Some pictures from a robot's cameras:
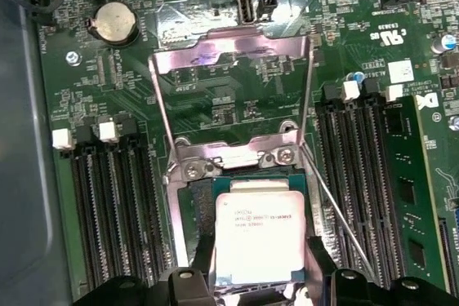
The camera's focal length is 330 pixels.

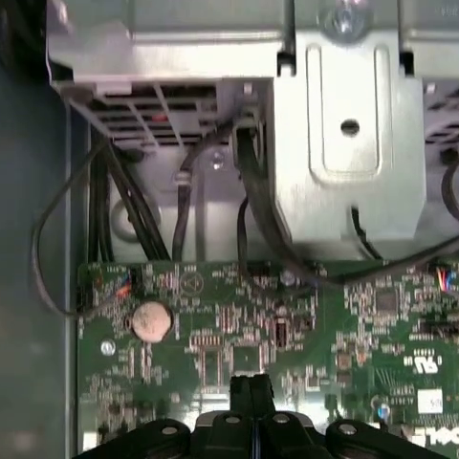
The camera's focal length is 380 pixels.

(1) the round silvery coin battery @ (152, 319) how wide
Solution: It measures about 21 mm.
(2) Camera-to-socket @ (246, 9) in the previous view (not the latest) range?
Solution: Close to 159 mm.
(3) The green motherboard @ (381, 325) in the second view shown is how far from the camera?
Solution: The depth is 201 mm.
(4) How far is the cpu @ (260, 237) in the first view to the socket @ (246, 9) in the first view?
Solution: approx 110 mm
